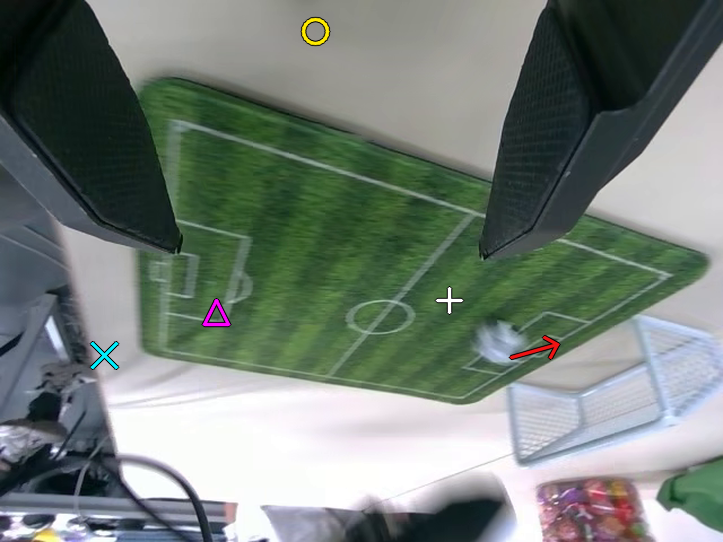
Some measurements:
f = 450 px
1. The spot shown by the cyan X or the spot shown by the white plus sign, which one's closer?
the spot shown by the white plus sign
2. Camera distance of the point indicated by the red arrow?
0.264 metres
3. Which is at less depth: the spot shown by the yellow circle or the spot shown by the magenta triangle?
the spot shown by the yellow circle
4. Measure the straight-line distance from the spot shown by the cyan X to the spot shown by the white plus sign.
0.219 metres
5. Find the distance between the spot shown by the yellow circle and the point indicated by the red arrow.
0.223 metres
